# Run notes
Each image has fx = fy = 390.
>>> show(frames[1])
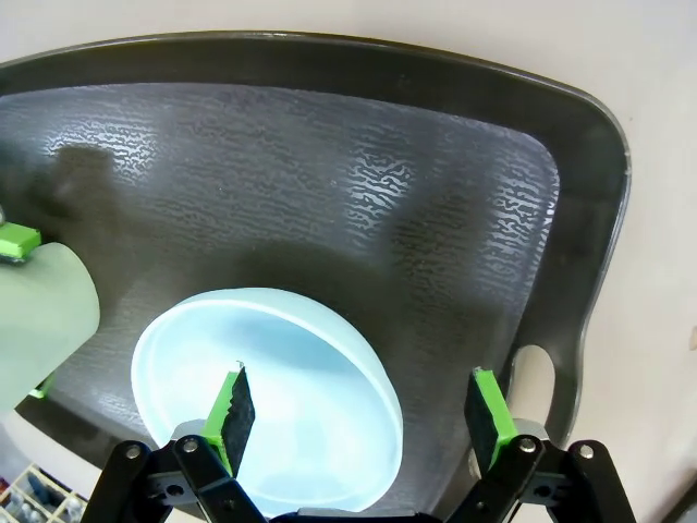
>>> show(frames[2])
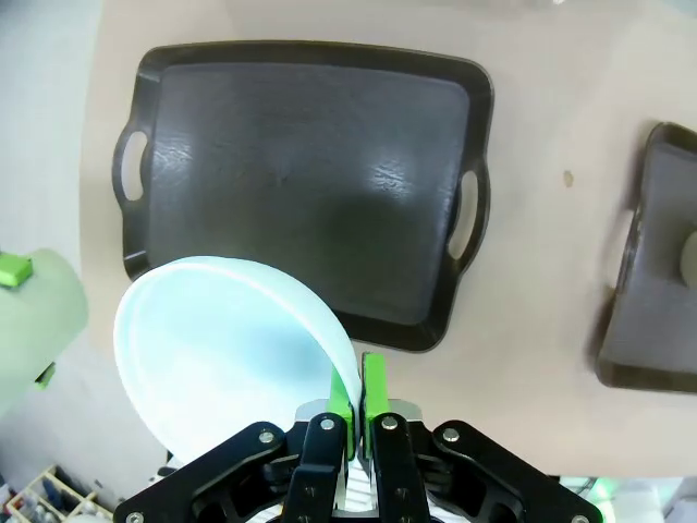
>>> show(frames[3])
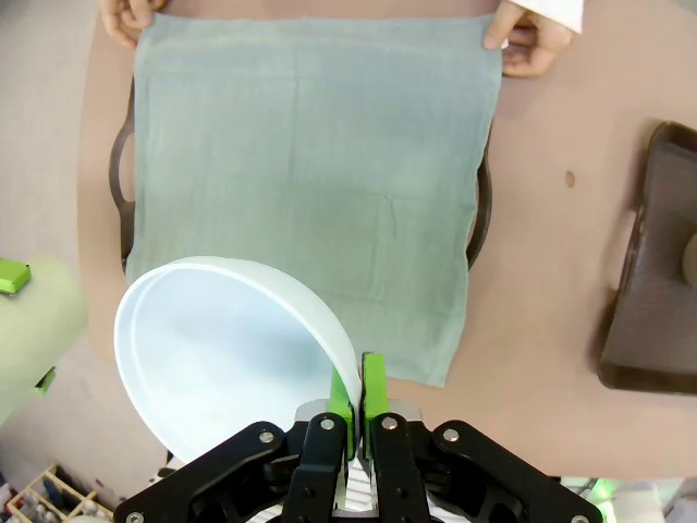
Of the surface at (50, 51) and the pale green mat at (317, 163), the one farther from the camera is the surface at (50, 51).
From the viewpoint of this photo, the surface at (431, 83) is 33 centimetres away.
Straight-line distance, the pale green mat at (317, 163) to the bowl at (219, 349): 25 centimetres.
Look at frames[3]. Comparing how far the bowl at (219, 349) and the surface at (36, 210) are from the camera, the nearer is the bowl at (219, 349).
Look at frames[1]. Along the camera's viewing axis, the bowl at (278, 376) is 17 centimetres out.
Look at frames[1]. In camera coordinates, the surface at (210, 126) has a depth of 16 centimetres.
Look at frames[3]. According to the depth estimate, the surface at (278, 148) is 38 centimetres from the camera.
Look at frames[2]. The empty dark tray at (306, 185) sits 39 centimetres from the camera.
